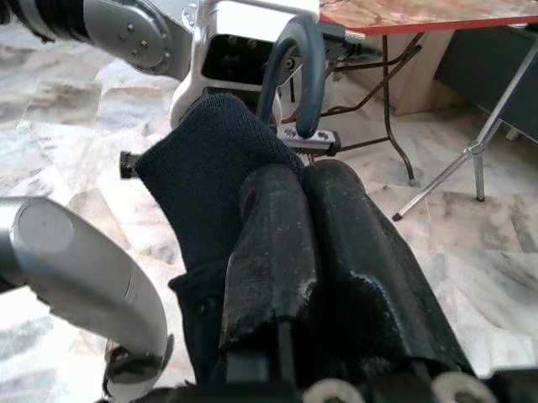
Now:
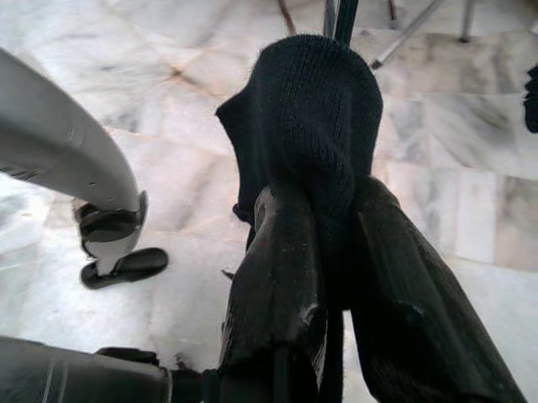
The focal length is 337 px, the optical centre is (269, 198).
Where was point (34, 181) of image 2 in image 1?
[85, 328]
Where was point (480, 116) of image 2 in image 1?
[505, 273]
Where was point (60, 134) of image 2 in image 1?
[119, 293]
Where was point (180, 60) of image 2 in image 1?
hidden
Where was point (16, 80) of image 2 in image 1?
[99, 253]
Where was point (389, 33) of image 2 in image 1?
[408, 189]
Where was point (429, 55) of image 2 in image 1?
[448, 211]
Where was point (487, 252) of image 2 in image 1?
out of view
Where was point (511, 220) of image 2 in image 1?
out of view
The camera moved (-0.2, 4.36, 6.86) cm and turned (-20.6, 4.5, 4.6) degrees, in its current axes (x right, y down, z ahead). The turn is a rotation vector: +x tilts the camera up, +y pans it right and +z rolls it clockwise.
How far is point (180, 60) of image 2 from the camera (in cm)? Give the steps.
In image 1: hidden, so can't triangulate
Depth by eye ≈ 103.0 cm
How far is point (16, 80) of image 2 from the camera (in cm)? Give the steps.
In image 1: (99, 253)
Lens distortion: small
Without the rotation = (99, 253) rotated by (20.6, -4.5, -4.6) degrees = (65, 146)
Parallax in y = 146 - 80 = 66 px
Pixels from centre = 146 - 198 = -52 px
Depth = (focal length * move down - pixels from centre * move ahead) / parallax = (337 * 4.36 - (-52) * 6.86) / 66 = (1469.32 - (-356.72)) / 66 = 1826.04 / 66 = 27.7 cm
